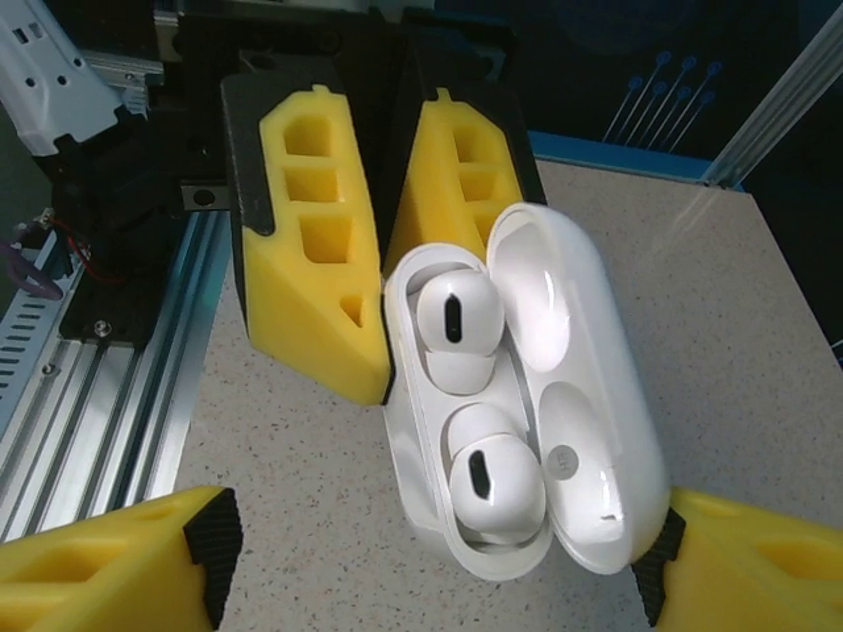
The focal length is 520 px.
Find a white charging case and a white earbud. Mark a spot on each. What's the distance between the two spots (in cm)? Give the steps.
White charging case: at (567, 375), depth ≈ 8.2 cm
White earbud: at (461, 306), depth ≈ 8.4 cm
Difference in the image plane ≈ 2.0 cm
Depth difference = 8.4 − 8.2 = 0.2 cm
Total distance = √(difference in the image plane² + depth difference²) = √(2.0² + 0.2²) = 2.0 cm
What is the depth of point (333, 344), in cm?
9.7
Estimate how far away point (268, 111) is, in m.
0.104
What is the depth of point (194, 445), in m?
0.413
